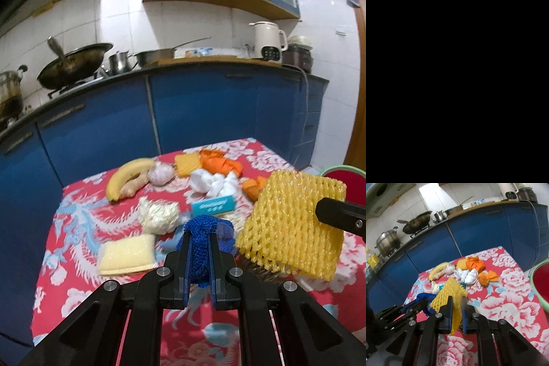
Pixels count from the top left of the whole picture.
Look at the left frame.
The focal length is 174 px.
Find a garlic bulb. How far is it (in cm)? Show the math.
Position in the image: (161, 177)
Opposite edges: (148, 170), (173, 178)
Size in the image = √((173 - 148)² + (178 - 170)²) = 26 px
Real size ≈ 5.3 cm
Depth = focal length × real size / size in the image = 174 × 5.3 / 26 = 35.5 cm
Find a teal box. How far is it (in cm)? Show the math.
Position in the image: (214, 205)
Opposite edges: (191, 210), (235, 202)
Size in the image = √((235 - 191)² + (210 - 202)²) = 45 px
Real size ≈ 5.1 cm
Depth = focal length × real size / size in the image = 174 × 5.1 / 45 = 19.7 cm
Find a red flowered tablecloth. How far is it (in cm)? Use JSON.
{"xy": [73, 295], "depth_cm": 16.3}
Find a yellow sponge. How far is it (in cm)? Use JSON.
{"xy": [127, 256], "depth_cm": 20.1}
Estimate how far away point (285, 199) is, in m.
0.126
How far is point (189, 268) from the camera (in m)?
0.089
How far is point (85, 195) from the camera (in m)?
0.347
